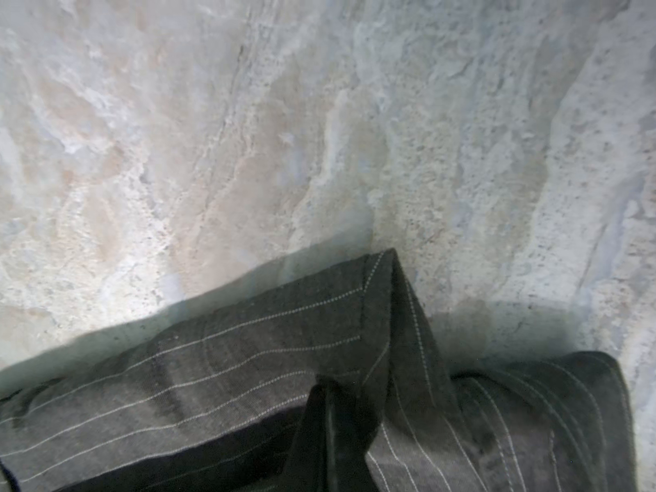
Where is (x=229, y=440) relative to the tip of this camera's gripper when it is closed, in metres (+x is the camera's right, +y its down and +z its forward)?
(-0.032, 0.016, 0.004)

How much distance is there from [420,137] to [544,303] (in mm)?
62

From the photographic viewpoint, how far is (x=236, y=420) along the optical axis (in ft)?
0.314

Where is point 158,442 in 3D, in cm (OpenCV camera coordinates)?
(-6.3, 6.7, 10.1)

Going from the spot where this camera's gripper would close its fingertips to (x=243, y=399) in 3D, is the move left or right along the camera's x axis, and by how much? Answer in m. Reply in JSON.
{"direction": "left", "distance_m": 0.025}

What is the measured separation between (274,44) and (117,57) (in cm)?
5.3

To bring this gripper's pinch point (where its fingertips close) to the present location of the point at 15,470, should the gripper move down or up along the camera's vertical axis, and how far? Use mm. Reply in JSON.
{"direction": "down", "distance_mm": 34}

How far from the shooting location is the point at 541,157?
7.9 centimetres

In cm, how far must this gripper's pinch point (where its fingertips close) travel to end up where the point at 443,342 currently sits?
4.6

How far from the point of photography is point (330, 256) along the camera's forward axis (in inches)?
3.69

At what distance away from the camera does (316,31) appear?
79 mm

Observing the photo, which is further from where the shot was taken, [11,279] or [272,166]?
[11,279]

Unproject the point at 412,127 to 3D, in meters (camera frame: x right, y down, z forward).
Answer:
(0.025, -0.033, 0.082)

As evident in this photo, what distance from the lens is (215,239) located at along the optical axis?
0.097 m

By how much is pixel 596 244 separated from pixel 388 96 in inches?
2.90

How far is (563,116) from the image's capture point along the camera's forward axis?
76 millimetres

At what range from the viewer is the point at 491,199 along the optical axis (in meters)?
0.083

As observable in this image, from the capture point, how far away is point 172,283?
0.104m

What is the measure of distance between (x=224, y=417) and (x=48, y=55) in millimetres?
129

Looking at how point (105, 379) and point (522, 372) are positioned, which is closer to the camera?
point (522, 372)

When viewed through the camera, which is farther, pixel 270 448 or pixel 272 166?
pixel 272 166

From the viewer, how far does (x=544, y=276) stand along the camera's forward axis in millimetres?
87

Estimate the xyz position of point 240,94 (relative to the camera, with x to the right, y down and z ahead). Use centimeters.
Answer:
(-2.8, -4.4, 8.5)

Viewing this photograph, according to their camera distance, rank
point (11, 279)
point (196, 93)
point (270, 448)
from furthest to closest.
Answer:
1. point (11, 279)
2. point (196, 93)
3. point (270, 448)

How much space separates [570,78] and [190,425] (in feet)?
0.506

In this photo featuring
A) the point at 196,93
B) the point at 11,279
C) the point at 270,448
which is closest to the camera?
the point at 270,448

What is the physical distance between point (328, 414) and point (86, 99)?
0.123 metres
